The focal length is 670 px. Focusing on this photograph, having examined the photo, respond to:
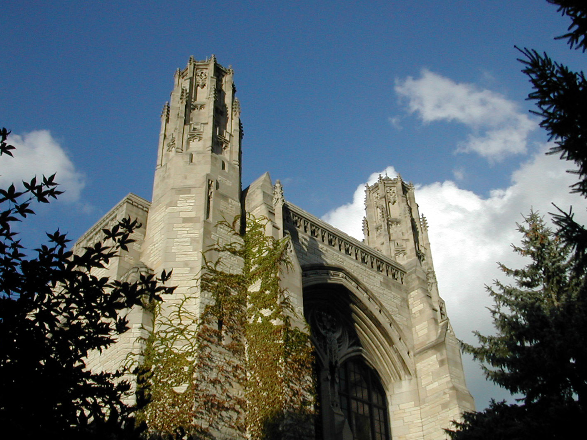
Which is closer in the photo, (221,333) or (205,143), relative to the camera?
(221,333)

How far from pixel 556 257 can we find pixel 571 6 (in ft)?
24.9

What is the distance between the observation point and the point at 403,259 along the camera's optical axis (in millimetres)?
22347

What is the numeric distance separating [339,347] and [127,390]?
36.3 feet

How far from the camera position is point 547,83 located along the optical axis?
7.99 metres

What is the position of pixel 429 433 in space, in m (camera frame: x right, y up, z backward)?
(3.61, -5.65, -17.66)

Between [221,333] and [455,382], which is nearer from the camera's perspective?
[221,333]

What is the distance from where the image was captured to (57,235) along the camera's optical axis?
8004 mm

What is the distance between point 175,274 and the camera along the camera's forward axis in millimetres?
14118

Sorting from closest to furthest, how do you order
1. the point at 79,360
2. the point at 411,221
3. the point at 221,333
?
1. the point at 79,360
2. the point at 221,333
3. the point at 411,221

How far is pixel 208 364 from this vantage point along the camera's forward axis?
12.9m

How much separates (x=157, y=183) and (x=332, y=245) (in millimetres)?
5385

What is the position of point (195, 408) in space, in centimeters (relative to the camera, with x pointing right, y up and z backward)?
(-176, -341, -1211)

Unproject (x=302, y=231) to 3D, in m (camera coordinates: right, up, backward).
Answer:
(0.24, -0.32, -18.47)

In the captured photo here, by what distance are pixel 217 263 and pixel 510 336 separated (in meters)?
6.29

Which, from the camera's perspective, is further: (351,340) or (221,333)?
(351,340)

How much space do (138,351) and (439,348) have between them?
915cm

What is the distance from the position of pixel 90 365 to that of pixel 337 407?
218 inches

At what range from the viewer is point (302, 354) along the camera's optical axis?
13905 mm

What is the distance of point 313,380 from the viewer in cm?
1442

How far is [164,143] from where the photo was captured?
17.7 meters

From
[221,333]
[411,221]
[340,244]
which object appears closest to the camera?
[221,333]

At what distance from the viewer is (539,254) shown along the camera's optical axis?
14602 millimetres
